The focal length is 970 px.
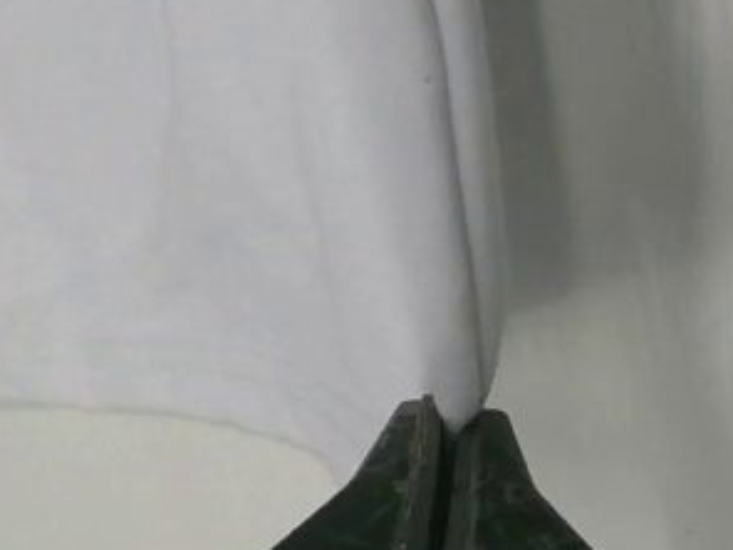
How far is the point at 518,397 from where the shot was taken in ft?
0.688

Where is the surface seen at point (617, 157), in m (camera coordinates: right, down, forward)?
(0.047, -0.022, 0.179)

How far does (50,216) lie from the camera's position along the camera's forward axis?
0.925ft

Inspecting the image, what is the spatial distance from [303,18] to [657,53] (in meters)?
0.071

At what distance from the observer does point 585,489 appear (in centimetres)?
20.9

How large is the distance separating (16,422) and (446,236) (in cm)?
17.2

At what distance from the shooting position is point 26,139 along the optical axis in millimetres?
275

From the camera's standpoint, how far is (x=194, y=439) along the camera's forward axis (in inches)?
10.49

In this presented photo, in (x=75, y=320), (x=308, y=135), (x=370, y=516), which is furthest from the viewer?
(x=75, y=320)

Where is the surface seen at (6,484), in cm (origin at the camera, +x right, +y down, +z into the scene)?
(-11.2, 6.6, 31.7)

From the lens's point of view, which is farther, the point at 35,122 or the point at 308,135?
the point at 35,122

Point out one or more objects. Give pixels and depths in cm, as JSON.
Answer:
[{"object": "plain white cloth skirt", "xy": [68, 80], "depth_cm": 25.7}]

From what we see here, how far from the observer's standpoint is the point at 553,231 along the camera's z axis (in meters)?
0.191

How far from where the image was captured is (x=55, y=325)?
297mm

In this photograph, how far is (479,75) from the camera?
0.186 metres

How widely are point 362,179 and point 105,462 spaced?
0.452 feet

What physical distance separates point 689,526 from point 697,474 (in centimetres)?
1.4

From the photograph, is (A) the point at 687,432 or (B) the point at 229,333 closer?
(A) the point at 687,432
